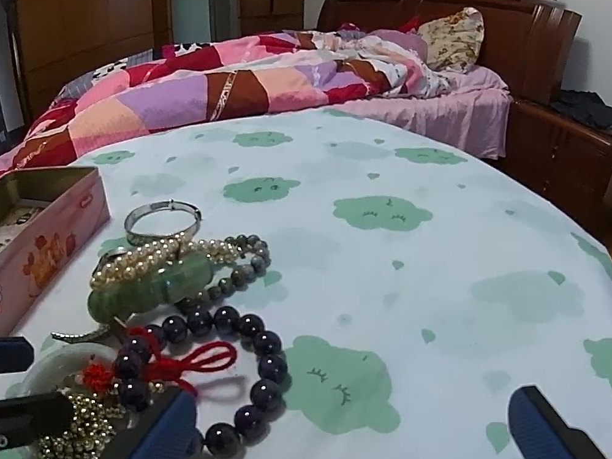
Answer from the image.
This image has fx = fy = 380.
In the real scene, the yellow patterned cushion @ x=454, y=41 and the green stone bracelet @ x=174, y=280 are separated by 175.1 centimetres, point to point.
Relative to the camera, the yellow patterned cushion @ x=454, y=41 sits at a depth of 141.0 centimetres.
